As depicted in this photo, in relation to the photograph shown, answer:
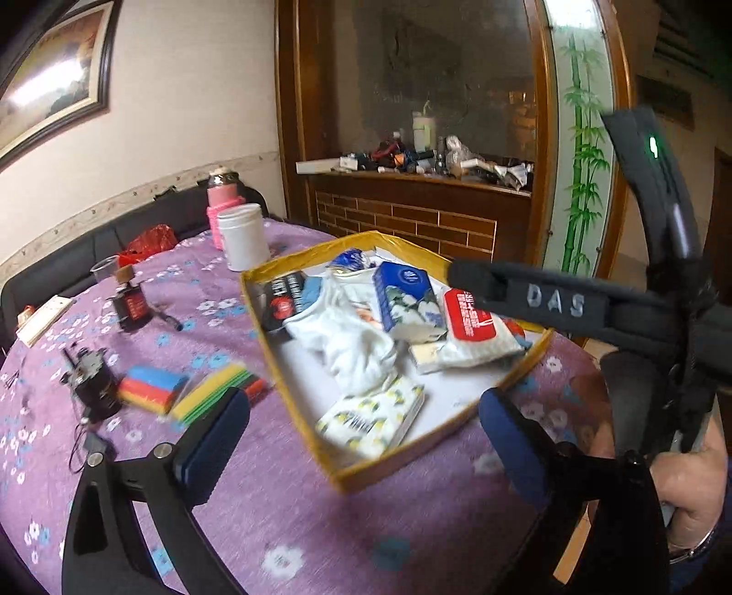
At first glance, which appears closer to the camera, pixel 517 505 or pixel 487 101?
pixel 517 505

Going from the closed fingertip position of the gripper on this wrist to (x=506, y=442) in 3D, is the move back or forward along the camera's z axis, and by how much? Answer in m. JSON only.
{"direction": "back", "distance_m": 0.048}

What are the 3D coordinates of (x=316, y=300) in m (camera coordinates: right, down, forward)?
(-0.043, -0.007, 0.253)

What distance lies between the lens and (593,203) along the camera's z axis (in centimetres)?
63.0

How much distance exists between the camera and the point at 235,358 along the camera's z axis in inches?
10.46

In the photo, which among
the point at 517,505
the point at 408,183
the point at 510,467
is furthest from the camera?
the point at 408,183

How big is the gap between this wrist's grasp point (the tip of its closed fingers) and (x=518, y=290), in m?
0.08

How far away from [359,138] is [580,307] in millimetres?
1532

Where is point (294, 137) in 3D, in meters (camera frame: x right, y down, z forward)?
(-0.428, -1.043, 1.452)

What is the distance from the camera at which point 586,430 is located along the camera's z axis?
0.545 feet

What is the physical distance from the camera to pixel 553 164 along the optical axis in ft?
2.05

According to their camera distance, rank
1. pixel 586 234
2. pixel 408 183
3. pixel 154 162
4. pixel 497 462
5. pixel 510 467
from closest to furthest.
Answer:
pixel 510 467
pixel 497 462
pixel 586 234
pixel 408 183
pixel 154 162

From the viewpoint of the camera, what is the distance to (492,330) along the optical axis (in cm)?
22.7

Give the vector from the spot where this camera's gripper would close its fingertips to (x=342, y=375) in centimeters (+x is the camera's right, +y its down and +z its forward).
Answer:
(-1.5, 1.3, 6.3)

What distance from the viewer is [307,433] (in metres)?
0.16

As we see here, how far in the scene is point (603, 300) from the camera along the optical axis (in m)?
0.07

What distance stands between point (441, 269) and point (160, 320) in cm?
40.7

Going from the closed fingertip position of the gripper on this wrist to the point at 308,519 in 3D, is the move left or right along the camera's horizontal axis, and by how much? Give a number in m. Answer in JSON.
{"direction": "left", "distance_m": 0.035}

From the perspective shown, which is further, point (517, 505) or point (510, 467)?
point (517, 505)

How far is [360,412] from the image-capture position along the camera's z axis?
18.4 centimetres

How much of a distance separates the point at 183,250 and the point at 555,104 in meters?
1.13

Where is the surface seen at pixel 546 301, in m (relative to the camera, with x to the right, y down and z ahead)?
(0.062, -0.002, 0.083)

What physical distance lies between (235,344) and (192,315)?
0.12 metres

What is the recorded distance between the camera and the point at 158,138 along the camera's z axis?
3.651ft

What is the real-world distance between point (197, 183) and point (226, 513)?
183.6 centimetres

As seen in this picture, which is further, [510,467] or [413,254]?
[413,254]

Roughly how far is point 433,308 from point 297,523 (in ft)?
0.67
